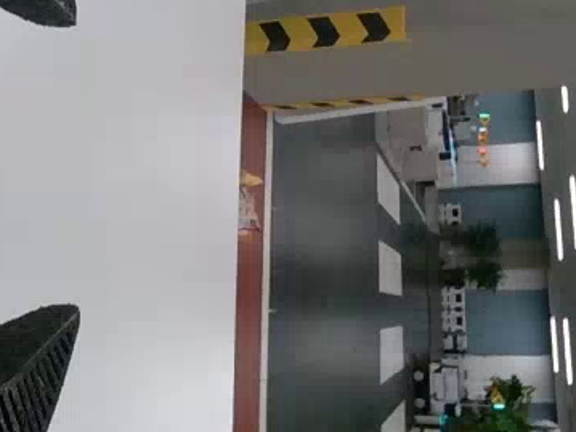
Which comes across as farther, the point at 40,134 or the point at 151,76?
the point at 151,76

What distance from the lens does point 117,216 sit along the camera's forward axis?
0.39m

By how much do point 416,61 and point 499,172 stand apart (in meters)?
10.87

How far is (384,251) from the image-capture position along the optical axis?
6.98 meters

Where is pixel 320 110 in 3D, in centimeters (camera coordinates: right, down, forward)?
(16.3, -53.8, 316.0)

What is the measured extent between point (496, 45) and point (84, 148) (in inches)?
88.73

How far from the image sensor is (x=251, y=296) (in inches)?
116.67

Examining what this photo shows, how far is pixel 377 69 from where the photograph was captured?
2589 mm

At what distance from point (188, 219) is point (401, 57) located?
2.13 m

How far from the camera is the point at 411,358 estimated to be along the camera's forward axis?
907.4cm

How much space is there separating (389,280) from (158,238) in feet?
23.00

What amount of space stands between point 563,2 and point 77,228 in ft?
6.92

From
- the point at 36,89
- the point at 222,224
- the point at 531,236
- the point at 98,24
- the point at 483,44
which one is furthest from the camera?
the point at 531,236

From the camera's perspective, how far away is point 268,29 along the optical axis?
7.731ft

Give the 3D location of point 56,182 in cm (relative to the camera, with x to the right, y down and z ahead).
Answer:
(-12.1, -1.8, 33.6)

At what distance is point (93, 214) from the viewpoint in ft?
1.20

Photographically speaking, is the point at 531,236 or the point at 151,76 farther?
the point at 531,236

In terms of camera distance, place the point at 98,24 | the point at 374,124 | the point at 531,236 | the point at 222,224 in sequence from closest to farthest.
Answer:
the point at 98,24, the point at 222,224, the point at 374,124, the point at 531,236

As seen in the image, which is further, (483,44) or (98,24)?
(483,44)

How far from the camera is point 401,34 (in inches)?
87.90

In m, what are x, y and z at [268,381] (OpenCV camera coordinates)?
(-0.090, 0.803, 3.169)

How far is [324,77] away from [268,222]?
0.87m

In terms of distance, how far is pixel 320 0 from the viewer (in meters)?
2.31
